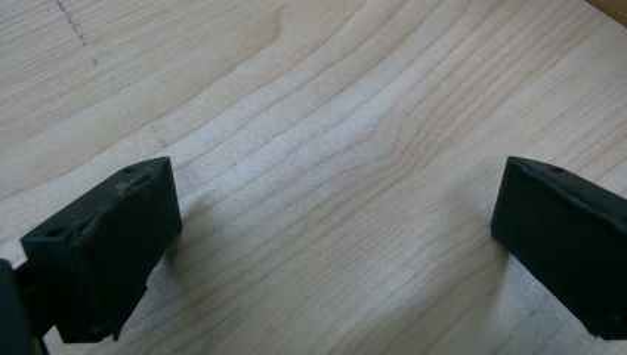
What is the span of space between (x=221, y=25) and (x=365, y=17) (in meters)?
0.057

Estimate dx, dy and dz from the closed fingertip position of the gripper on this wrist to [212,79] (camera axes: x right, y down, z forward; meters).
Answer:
(-0.046, -0.037, 0.003)

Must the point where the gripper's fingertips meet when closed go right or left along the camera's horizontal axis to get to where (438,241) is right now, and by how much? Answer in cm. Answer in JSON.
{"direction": "right", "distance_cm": 2.7}

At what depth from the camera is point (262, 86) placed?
11.4cm

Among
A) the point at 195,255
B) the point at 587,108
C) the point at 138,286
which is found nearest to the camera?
the point at 138,286

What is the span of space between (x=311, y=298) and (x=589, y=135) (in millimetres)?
107

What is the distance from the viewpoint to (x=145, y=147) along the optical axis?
10.4 cm

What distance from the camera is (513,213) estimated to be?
74 millimetres

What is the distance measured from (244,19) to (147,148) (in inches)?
2.48

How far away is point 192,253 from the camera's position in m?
0.091

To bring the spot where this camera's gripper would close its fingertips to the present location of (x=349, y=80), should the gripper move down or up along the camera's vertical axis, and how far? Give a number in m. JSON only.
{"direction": "up", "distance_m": 0.037}

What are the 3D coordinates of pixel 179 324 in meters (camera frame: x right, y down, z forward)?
(-0.035, 0.039, 0.084)

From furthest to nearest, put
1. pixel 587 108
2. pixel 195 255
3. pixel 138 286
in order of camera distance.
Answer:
pixel 587 108, pixel 195 255, pixel 138 286

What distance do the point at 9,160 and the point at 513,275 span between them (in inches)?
6.20

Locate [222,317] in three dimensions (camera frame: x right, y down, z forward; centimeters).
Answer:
(-2.4, 3.7, 8.5)

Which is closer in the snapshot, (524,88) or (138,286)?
(138,286)

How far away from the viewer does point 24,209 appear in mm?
95

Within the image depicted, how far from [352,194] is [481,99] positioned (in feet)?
0.194

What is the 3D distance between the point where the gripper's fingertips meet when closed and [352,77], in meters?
0.039

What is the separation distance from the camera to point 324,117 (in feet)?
0.358

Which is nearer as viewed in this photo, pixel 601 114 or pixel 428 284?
pixel 428 284

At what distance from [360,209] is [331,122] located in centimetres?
3.2

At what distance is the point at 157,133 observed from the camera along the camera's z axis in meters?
0.106

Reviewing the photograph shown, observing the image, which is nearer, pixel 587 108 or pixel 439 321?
pixel 439 321

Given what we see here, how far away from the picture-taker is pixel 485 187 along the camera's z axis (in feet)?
0.329

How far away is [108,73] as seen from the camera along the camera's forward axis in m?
0.115

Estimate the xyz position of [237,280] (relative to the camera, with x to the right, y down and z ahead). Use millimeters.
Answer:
(-21, 28, 89)
